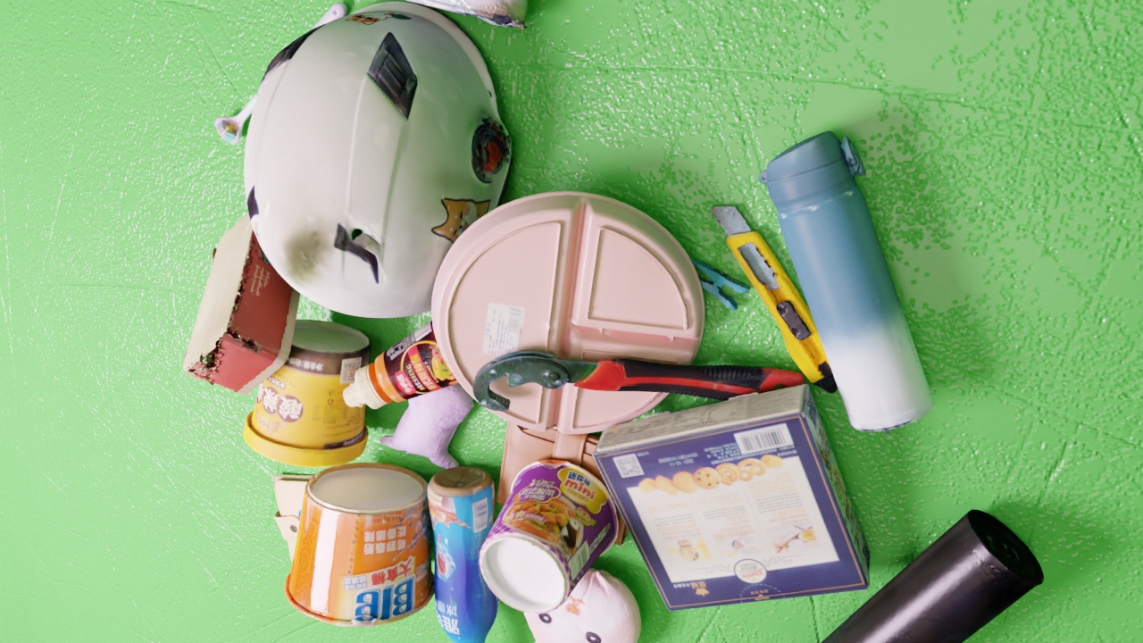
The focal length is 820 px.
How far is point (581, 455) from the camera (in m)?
0.759
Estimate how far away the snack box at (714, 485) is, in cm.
69.0
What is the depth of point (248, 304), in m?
0.720
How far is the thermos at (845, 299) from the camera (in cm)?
60.7
